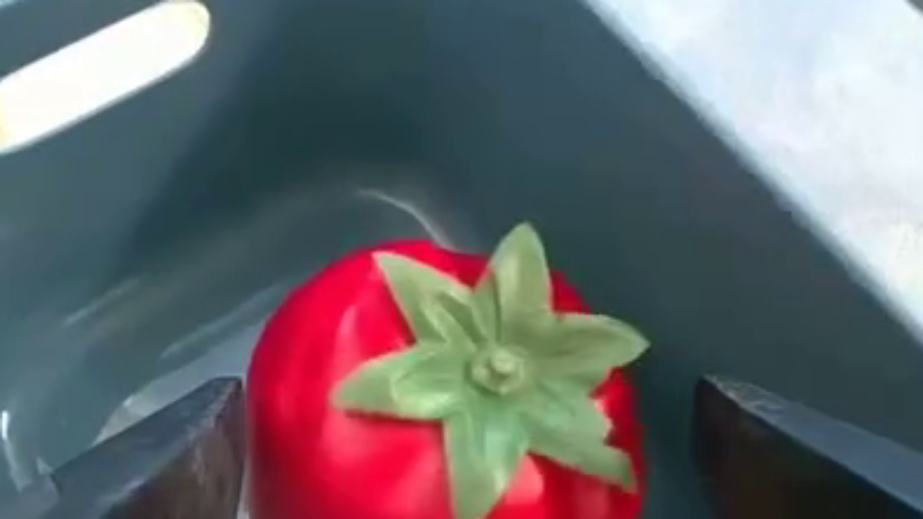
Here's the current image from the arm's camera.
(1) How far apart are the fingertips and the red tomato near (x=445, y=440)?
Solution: Distance is 7 mm.
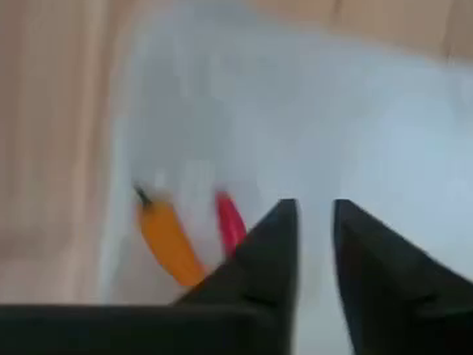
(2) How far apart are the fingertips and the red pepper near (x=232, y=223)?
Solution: Distance is 102 mm.
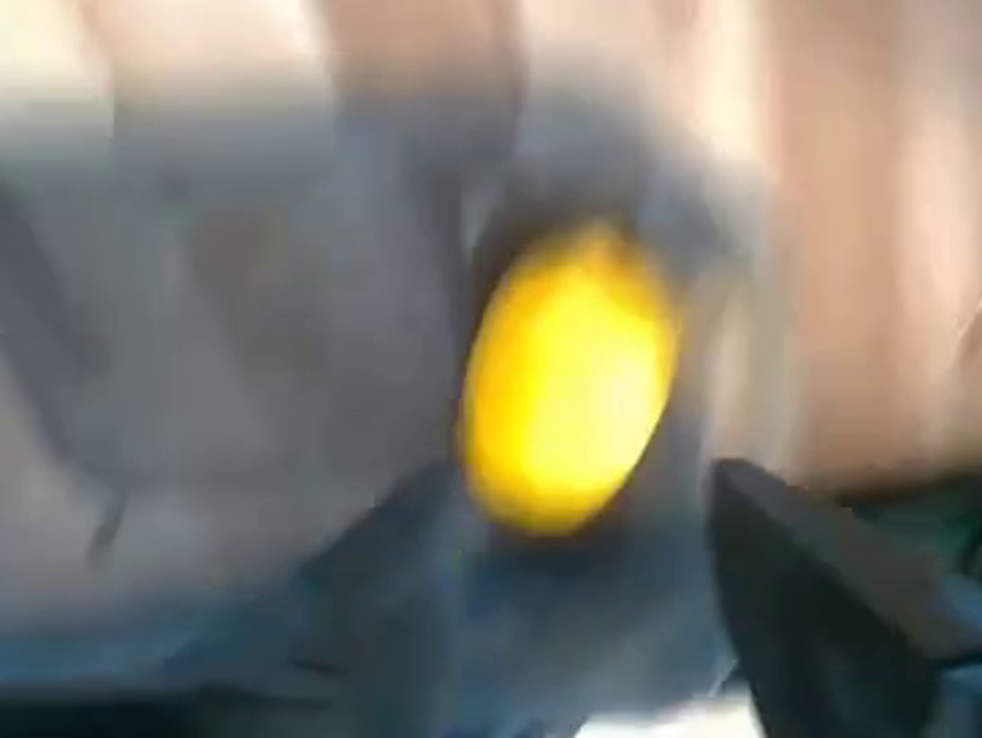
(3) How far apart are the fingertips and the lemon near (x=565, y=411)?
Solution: Distance is 78 mm.
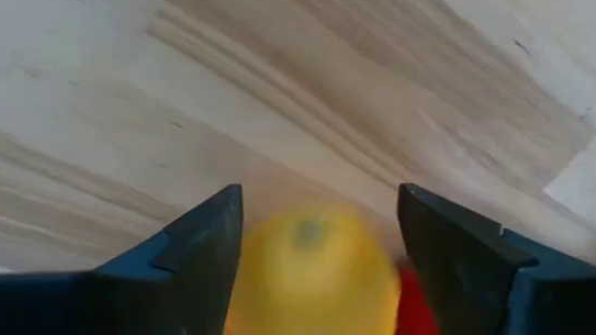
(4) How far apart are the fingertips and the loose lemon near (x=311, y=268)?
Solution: Distance is 46 mm.
